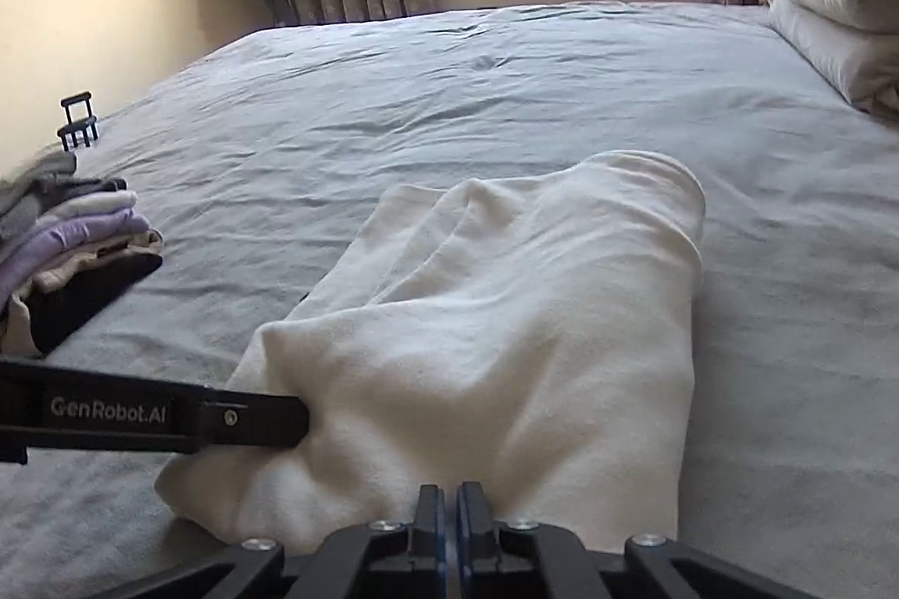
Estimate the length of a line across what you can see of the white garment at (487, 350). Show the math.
True span ≈ 15.1 cm
Edge pixels: (245, 352), (690, 350)
Apparent span = √((690 − 245)² + (352 − 350)²) = 445 px
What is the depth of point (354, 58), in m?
0.938
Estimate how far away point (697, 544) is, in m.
0.164
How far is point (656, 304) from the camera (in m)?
0.194
